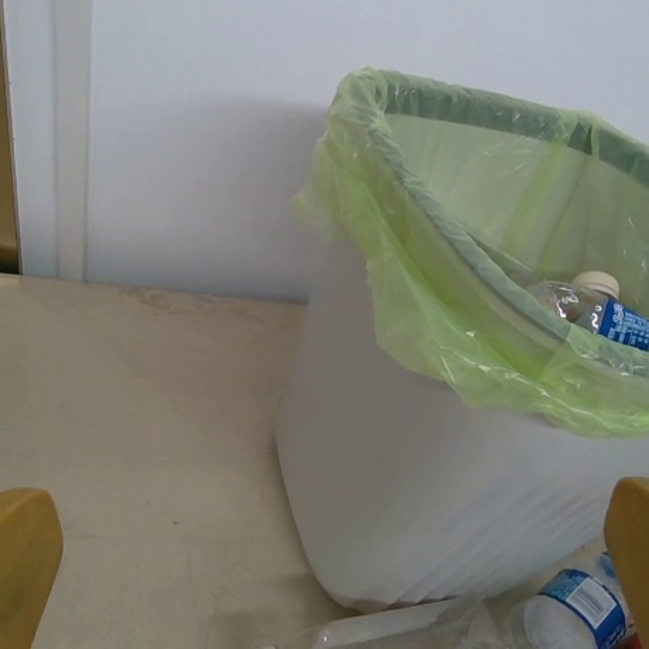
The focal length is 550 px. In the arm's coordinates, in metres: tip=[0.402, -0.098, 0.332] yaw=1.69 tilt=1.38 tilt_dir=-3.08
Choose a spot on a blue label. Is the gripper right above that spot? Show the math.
Blue label: pixel (625, 325)
Going straight down, the gripper lands: below the image
Offset right in the image ≈ 0.187 m
Offset up in the image ≈ 0.181 m
Image right, in the arm's axes = (cos(yaw), sin(yaw)) = (cos(1.69), sin(1.69)) = (-0.119, 0.993)
Image up, in the arm's axes = (-sin(yaw), cos(yaw)) = (-0.993, -0.119)
Move = offset right * image right + offset up * image up = 0.187 * (-0.119, 0.993) + 0.181 * (-0.993, -0.119) = (-0.202, 0.164) m
Target = tip + move = (0.402, -0.098) + (-0.202, 0.164) = (0.200, 0.066) m
Distance to move = sqrt((-0.202)^2 + 0.164^2) = 0.260 m
Lined up (within 0.02 m)? 0.260 >= 0.02, so no
